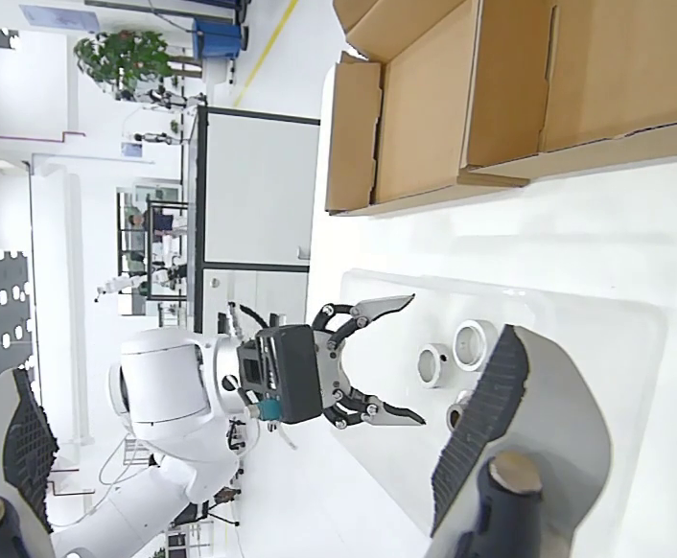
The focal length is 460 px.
point <277, 2> z distance from camera (m): 3.93
point <27, 237> observed depth (m): 5.48
sensor-to-point <494, 440> distance (m): 0.08
depth excess of point <303, 497> over point <286, 270> (m): 1.87
